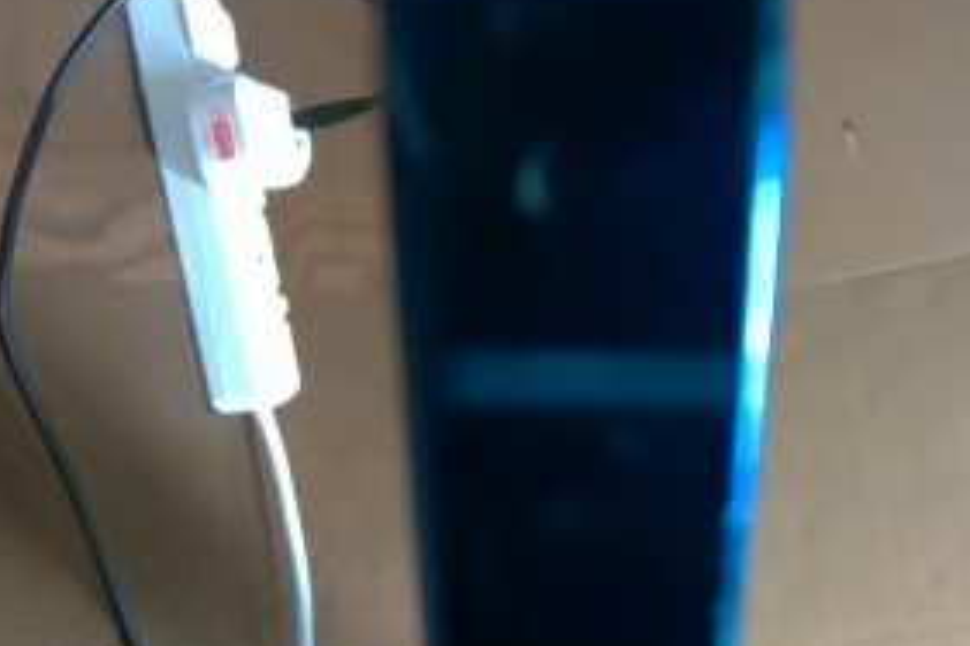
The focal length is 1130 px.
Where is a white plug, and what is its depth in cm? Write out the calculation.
Location: (229, 139)
Endpoints: (166, 203), (301, 174)
Apparent span = √((301 - 166)² + (203 - 174)²) = 138 px
Actual span ≈ 6.3 cm
Depth = focal length × actual span / apparent span = 1130 × 6.3 / 138 = 51.6 cm
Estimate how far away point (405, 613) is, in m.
0.744
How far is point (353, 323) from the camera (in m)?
0.753
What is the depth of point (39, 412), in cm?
39.7
